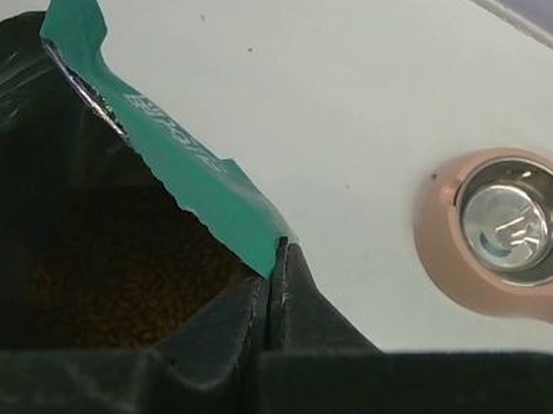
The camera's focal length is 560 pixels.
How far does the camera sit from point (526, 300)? About 48.1 cm
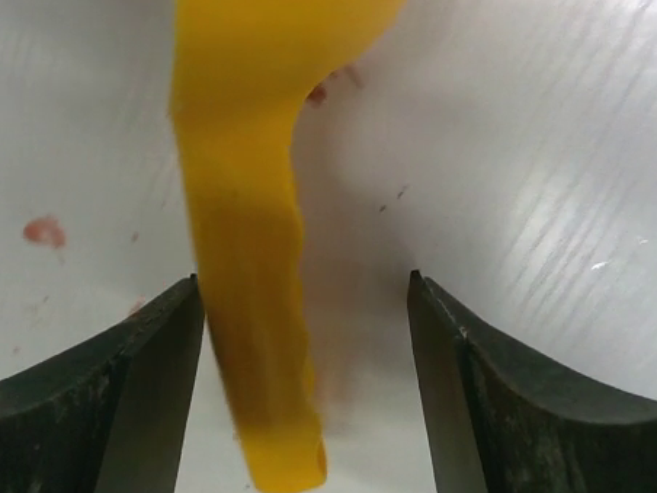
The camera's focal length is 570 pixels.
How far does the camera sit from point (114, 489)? About 8.8 cm
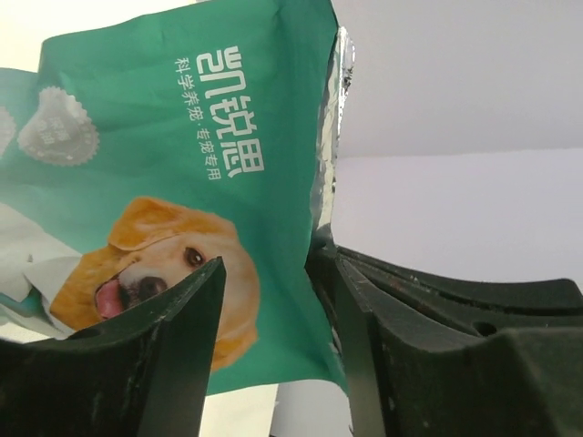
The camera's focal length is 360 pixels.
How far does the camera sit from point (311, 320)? About 20.5 cm
